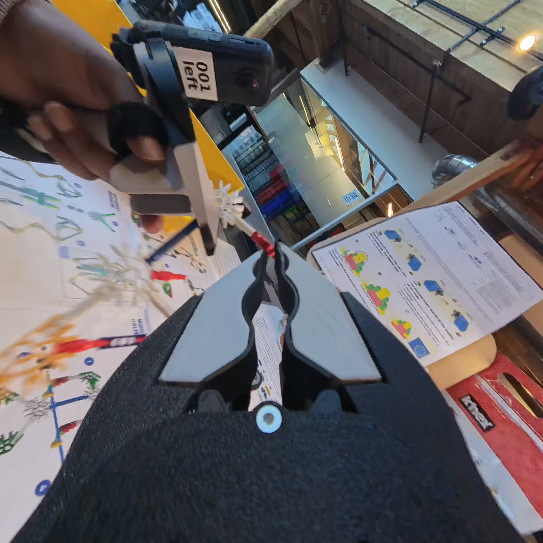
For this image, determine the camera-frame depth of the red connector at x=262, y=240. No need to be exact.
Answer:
Around 6 inches
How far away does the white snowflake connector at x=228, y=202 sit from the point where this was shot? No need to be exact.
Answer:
Around 6 inches
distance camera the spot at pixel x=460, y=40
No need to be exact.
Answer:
Around 104 inches
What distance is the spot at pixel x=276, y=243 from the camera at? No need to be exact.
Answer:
Around 6 inches
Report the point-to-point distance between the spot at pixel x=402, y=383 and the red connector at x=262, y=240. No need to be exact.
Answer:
Around 4 inches
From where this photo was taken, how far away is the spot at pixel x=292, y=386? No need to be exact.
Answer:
Around 3 inches
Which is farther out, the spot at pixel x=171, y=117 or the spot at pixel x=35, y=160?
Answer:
The spot at pixel x=35, y=160
